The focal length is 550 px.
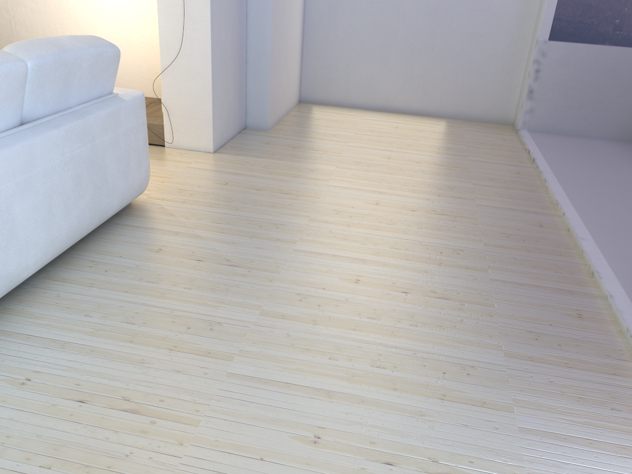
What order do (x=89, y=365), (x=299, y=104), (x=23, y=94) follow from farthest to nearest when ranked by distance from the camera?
1. (x=299, y=104)
2. (x=23, y=94)
3. (x=89, y=365)

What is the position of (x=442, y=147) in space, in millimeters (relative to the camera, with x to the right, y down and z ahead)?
(978, -691, 4240)

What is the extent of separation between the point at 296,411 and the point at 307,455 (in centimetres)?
16

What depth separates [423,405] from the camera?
65.9 inches

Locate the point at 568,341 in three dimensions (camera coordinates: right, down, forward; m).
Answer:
(0.93, 0.39, 2.02)

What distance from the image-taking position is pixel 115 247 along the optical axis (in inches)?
96.6

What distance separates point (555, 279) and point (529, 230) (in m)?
0.52

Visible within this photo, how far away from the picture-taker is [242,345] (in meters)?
1.88

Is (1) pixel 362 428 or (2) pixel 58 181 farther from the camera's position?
(2) pixel 58 181

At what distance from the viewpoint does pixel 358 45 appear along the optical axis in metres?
5.08

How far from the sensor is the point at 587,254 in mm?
2617

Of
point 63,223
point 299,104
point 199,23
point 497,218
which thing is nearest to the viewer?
point 63,223

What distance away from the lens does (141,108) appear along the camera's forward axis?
267cm

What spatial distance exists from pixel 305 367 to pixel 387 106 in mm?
3923

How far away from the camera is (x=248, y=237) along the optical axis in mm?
2628

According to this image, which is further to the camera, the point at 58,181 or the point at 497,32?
the point at 497,32

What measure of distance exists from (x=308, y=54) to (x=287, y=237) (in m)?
3.09

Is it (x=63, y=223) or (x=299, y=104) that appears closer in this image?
(x=63, y=223)

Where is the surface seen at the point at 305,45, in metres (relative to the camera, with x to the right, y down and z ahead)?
(-0.10, -1.81, 5.18)

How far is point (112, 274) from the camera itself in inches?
88.3

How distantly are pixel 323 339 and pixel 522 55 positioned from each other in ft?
13.0

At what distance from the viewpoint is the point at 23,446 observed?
144cm

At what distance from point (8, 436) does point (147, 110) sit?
298 cm
